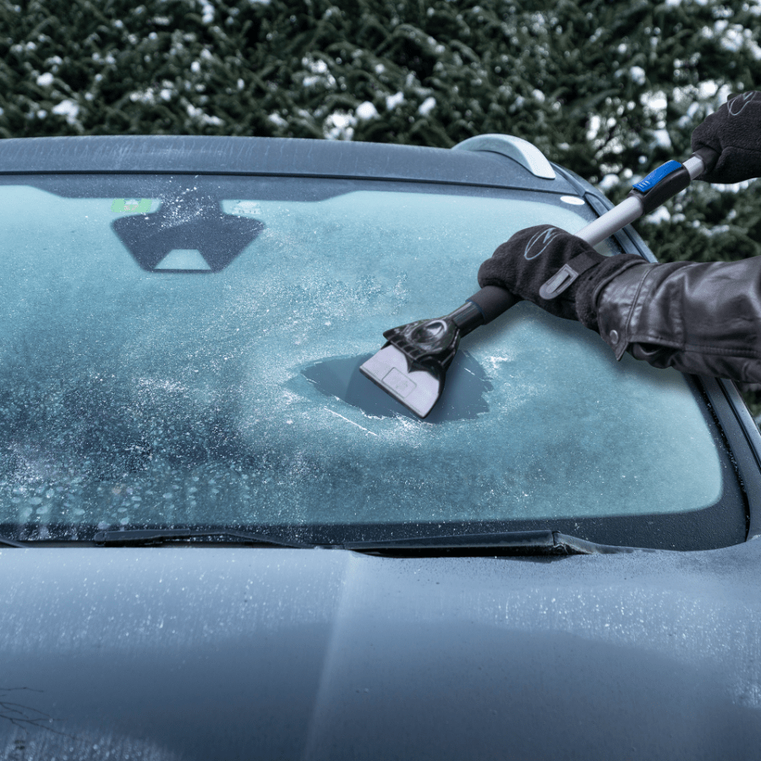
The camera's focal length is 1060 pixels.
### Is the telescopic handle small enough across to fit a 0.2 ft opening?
Yes

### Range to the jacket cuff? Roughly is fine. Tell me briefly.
Maybe 4 ft.

